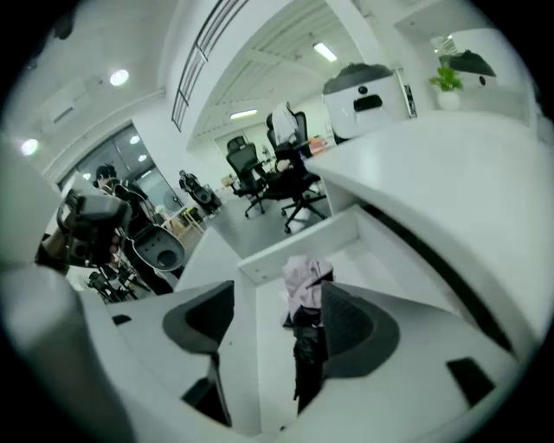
distance camera to the spot at column 178, row 153 ... 3593 millimetres
the spot at column 341, row 246 ↔ the spot at column 241, row 101 distance ... 4602 millimetres
camera-to-spot at column 341, row 246 distance ... 277 millimetres
depth to the spot at column 241, row 101 ... 2981 millimetres
depth excess of the spot at column 175, row 145 over the spot at column 235, row 266 ... 3157 millimetres
camera-to-spot at column 286, row 170 distance ... 1087 millimetres
